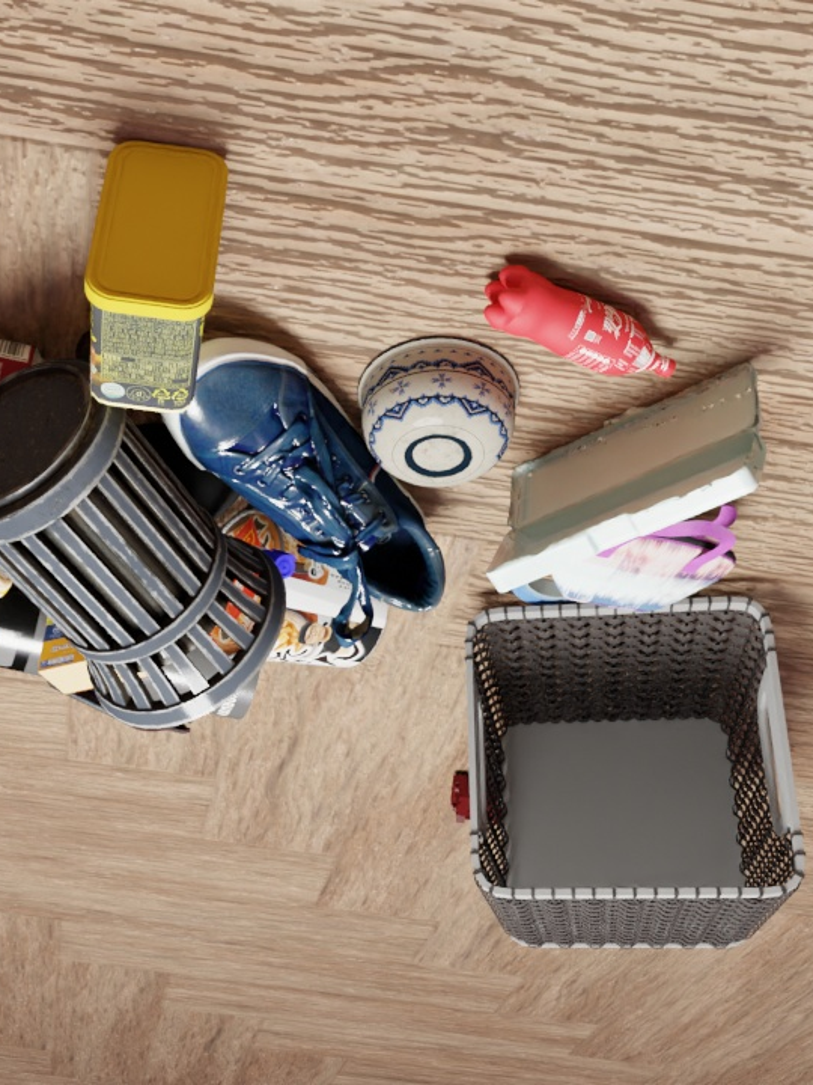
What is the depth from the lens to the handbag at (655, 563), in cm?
101.2
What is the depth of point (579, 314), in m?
0.883
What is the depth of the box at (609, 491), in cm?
95.4
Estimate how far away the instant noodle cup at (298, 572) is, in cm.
113.2
